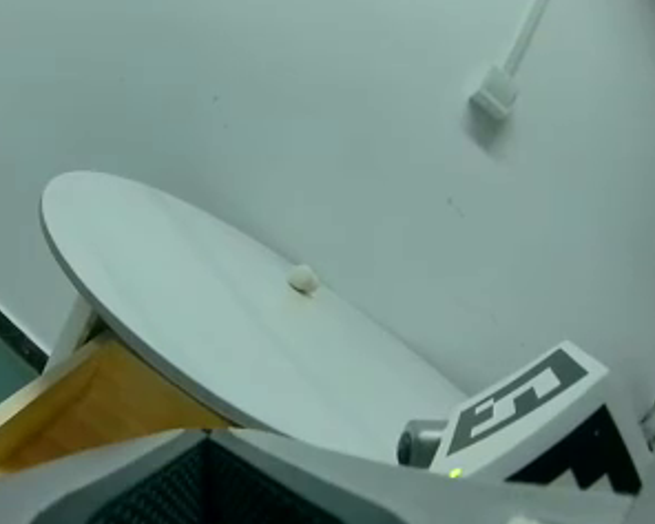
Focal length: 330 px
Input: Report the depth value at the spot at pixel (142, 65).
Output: 64 centimetres.
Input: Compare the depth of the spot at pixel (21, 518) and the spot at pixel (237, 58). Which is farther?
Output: The spot at pixel (237, 58).
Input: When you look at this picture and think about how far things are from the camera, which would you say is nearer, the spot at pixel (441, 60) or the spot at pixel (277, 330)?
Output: The spot at pixel (277, 330).
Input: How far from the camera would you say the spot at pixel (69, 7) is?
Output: 57 centimetres.
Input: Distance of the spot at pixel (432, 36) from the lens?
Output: 71 centimetres.
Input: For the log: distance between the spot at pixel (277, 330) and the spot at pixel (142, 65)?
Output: 72 centimetres.
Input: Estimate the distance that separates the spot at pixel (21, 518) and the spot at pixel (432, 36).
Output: 92 centimetres.
